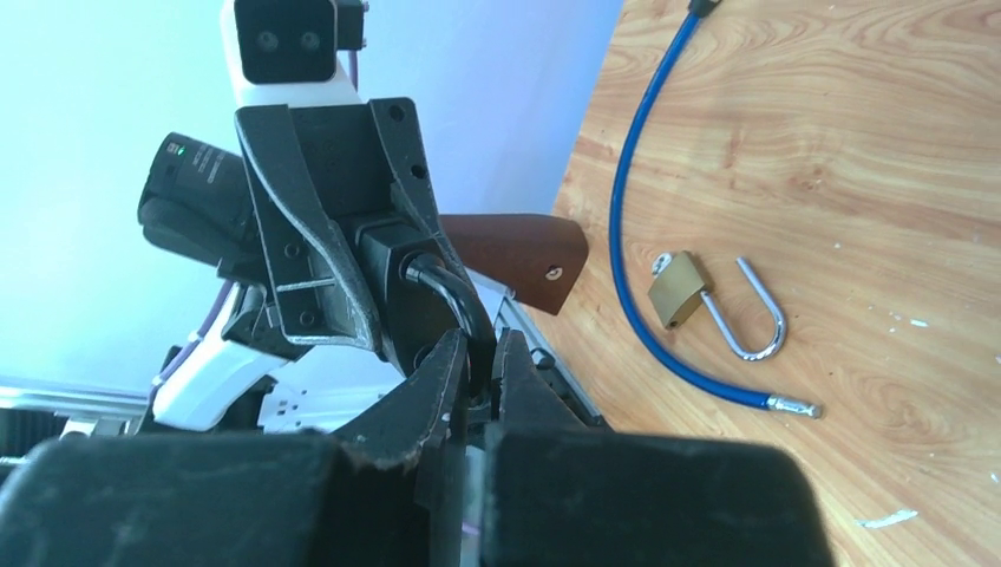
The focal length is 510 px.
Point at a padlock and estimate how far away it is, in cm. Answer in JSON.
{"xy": [679, 286], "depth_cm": 43.4}
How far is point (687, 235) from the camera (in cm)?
46.2
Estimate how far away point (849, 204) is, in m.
0.322
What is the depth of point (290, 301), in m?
0.214
